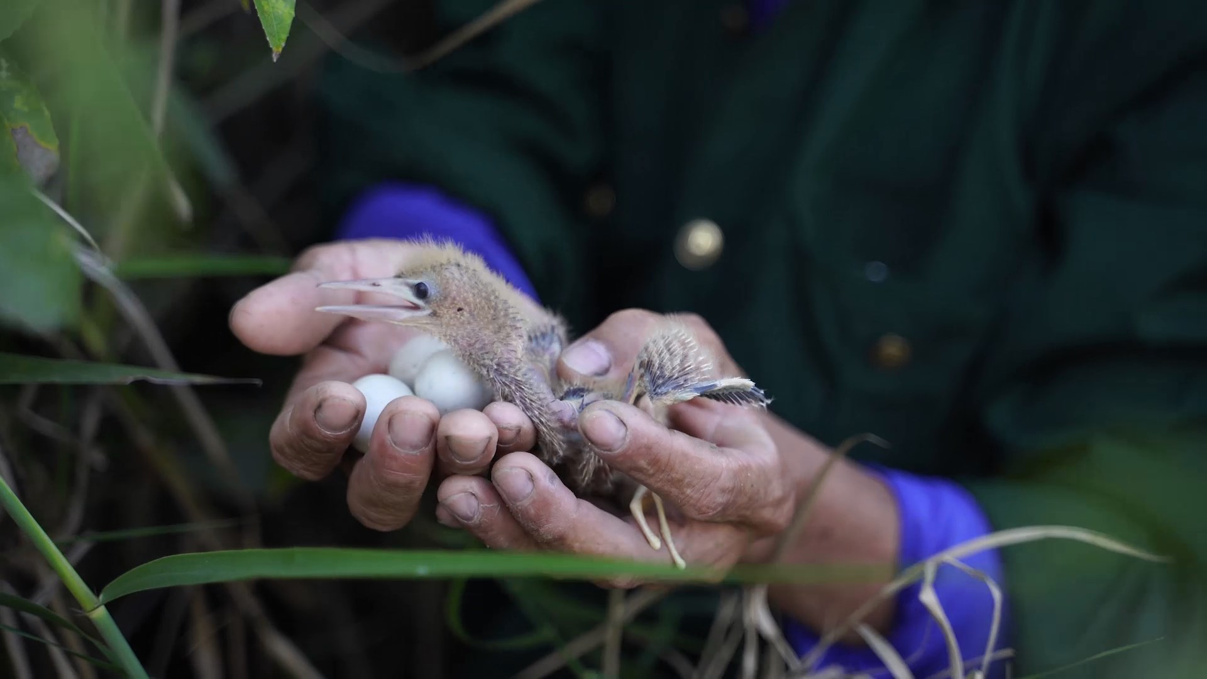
What's the distance to the bird chick at [531, 363] from the camera position (millimetres)? Digits only.
448
Need the bird chick at [531, 363]'s length. Use millimetres. Digits only.
175
Compute the depth of the white egg at [376, 403] in camera coordinates. Use millimetres. Digits only.
398
